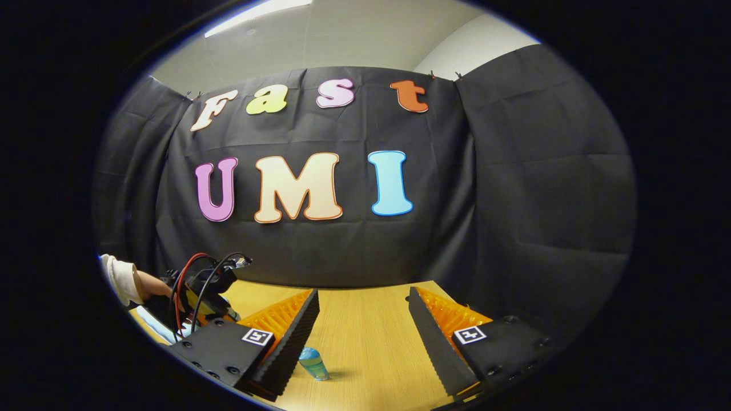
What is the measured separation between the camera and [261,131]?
2.345 feet

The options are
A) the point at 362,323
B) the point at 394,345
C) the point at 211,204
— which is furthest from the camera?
the point at 211,204

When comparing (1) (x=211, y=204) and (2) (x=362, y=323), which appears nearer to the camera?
(2) (x=362, y=323)

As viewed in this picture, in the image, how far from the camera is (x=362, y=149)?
2.617 ft

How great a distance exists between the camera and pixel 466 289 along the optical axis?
87.3cm

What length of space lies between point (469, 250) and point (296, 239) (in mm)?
878

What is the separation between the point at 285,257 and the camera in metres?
0.697

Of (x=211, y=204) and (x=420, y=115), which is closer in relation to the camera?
(x=211, y=204)

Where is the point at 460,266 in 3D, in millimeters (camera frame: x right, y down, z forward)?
(516, 349, 869)

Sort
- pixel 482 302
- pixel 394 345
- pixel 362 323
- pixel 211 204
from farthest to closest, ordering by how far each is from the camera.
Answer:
1. pixel 482 302
2. pixel 211 204
3. pixel 362 323
4. pixel 394 345

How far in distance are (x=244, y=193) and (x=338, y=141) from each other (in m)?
0.507

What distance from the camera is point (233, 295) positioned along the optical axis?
1.755 ft

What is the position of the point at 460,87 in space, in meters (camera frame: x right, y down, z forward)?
(0.674, -1.005, 0.888)

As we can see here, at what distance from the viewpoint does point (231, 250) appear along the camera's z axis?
25.85 inches

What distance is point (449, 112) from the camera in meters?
0.886

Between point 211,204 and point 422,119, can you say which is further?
point 422,119

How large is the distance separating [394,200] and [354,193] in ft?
0.562

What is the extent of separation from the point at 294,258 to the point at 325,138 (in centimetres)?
62.4

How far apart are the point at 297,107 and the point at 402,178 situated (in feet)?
2.259

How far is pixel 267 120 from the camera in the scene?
725 millimetres

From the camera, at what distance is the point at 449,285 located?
853mm

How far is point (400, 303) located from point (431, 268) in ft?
0.992

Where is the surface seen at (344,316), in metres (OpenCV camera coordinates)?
(-0.075, 0.409, 0.525)
